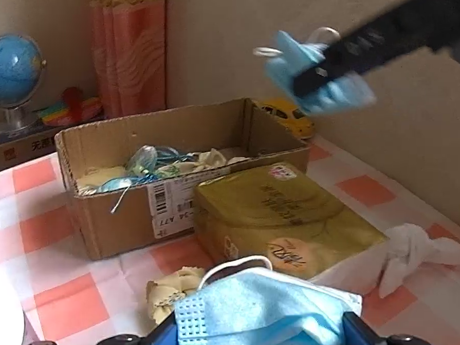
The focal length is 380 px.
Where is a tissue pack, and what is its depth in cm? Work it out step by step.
Pixel: (270, 211)
Endpoints: (195, 202), (385, 238)
Apparent size = √((385 - 195)² + (238 - 202)²) = 193 px
Physical size ≈ 15.2 cm
Depth = focal length · physical size / apparent size = 380 · 15.2 / 193 = 29.9 cm
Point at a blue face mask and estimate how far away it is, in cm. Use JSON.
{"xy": [259, 329], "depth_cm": 12.8}
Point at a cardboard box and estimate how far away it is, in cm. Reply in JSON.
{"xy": [156, 211], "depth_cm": 31.2}
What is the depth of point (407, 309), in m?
0.295
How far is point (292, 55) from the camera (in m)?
0.266
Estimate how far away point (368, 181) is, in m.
0.450
